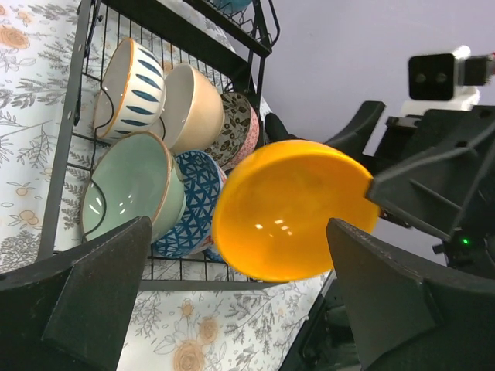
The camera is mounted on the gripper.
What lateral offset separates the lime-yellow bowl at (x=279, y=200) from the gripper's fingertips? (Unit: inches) Right by 1.2 inches
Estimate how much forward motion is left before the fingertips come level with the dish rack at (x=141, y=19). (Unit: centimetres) Approx. 40.9 centimetres
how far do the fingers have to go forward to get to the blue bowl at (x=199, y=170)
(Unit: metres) Approx. 0.161 metres
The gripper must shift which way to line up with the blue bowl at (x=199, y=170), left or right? Left
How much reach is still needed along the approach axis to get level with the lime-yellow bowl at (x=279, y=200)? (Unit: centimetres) Approx. 5.6 centimetres
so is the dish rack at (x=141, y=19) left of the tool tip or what Yes
